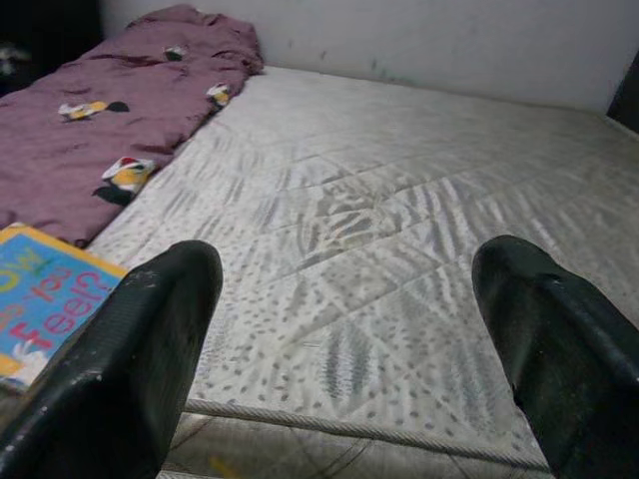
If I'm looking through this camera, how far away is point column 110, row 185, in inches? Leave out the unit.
24.9

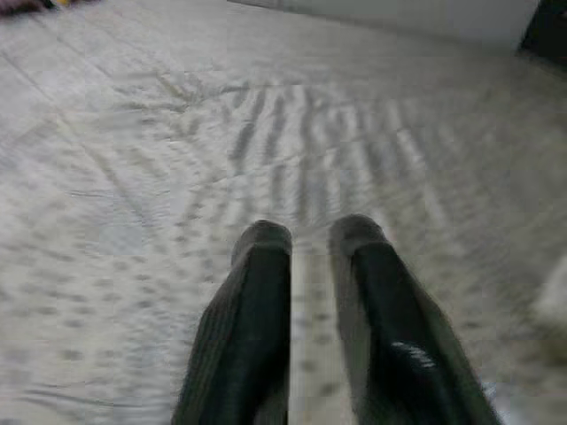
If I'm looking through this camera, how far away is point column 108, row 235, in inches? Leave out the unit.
10.1

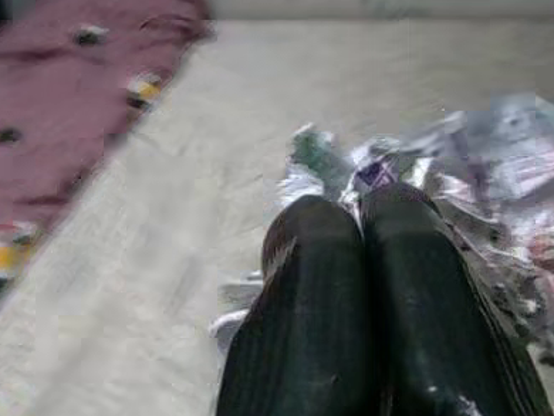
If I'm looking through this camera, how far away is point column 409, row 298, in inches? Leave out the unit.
2.6

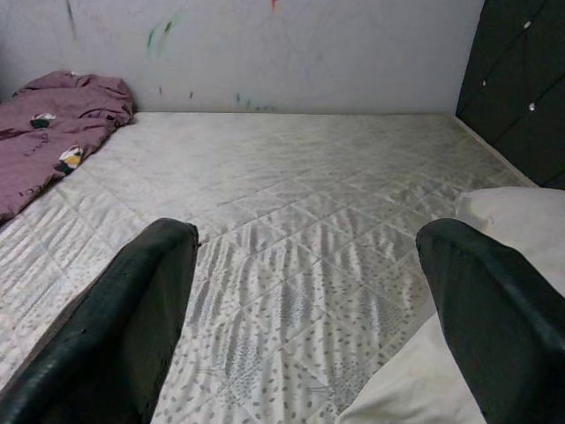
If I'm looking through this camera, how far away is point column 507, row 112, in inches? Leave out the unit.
40.3

